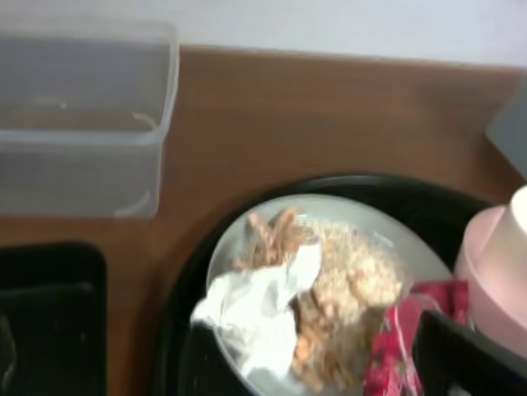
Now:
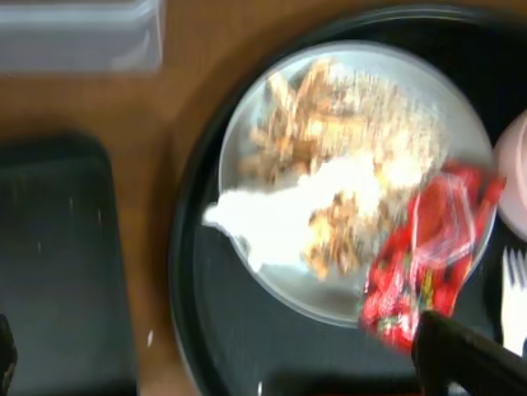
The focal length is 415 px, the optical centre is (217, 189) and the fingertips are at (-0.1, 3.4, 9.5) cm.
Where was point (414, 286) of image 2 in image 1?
[416, 393]
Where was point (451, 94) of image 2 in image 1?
[403, 232]
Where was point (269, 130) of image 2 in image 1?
[250, 260]
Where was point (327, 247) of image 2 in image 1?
[318, 363]
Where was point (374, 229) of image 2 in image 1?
[362, 347]
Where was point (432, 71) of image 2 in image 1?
[383, 215]
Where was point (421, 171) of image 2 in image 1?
[393, 293]
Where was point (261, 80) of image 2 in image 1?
[242, 218]
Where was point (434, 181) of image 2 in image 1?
[407, 300]
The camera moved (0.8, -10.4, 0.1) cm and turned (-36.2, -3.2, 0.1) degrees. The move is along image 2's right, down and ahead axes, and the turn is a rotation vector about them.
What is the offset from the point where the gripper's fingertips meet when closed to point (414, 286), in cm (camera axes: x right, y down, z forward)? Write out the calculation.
Match in image 1: (416, 393)
Lens distortion: small
With the camera's turn undone = (416, 393) rotated by (36.2, 3.2, -0.1) degrees = (426, 117)
Shift in y = 117 - 286 = -169 px
Pixels from centre = 117 - 189 = -72 px
Depth = (focal length × move down - pixels from centre × move ahead) / shift = (415 × (-10.4) - (-72) × 0.1) / (-169) = (-4316 - (-7.2)) / (-169) = -4308.8 / (-169) = 25.5 cm
Right of the camera = (x - centre x) × depth / focal length = (414 - 217) × 25.5 / 415 = 12.1 cm
Down from the camera = (y - centre y) × depth / focal length = (286 - 189) × 25.5 / 415 = 6.0 cm
Offset = (right, down, depth) - fingertips = (12.1, 6.0, 25.5) - (-0.1, 3.4, 9.5) = (12.2, 2.6, 16.0) cm
If I closed now, would that point be between the fingertips? no
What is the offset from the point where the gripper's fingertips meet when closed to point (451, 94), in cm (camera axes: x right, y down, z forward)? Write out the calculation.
Match in image 1: (403, 232)
Lens distortion: small
With the camera's turn undone = (403, 232) rotated by (36.2, 3.2, -0.1) degrees = (464, -57)
Shift in y = -57 - 94 = -151 px
Pixels from centre = -57 - 189 = -246 px
Depth = (focal length × move down - pixels from centre × move ahead) / shift = (415 × (-10.4) - (-246) × 0.1) / (-151) = (-4316 - (-24.6)) / (-151) = -4291.4 / (-151) = 28.4 cm
Right of the camera ≈ 16.1 cm
Down from the camera ≈ -6.6 cm
Offset = (right, down, depth) - fingertips = (16.1, -6.6, 28.4) - (-0.1, 3.4, 9.5) = (16.2, -10.0, 18.9) cm
If I closed now, would that point be between the fingertips? no
